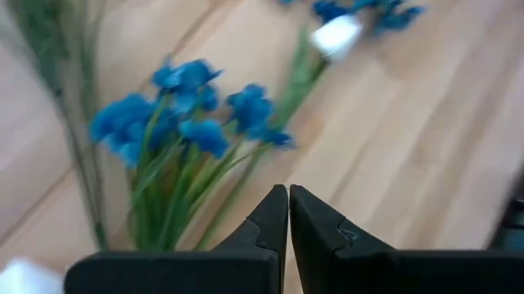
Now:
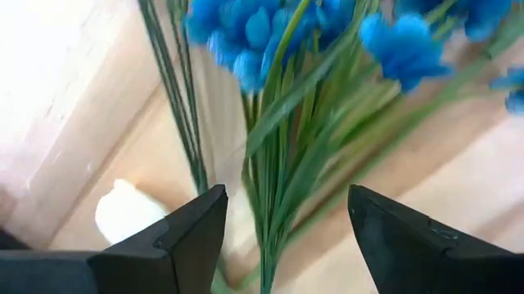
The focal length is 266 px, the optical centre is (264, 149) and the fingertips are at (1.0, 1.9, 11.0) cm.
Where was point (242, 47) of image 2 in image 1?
[126, 140]
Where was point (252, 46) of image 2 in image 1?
[133, 139]
